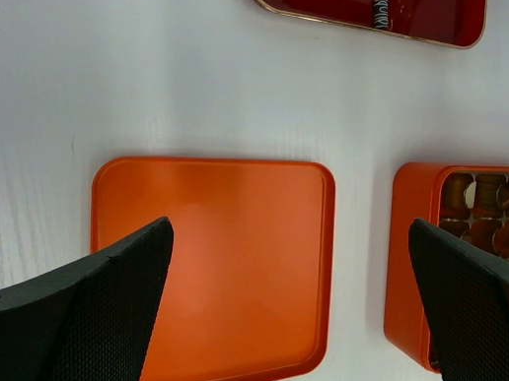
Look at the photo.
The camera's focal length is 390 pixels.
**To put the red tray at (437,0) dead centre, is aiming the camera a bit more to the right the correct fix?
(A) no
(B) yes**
B

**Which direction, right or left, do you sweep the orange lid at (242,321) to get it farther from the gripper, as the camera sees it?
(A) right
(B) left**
B

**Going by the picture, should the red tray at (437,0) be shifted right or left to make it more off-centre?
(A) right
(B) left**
A

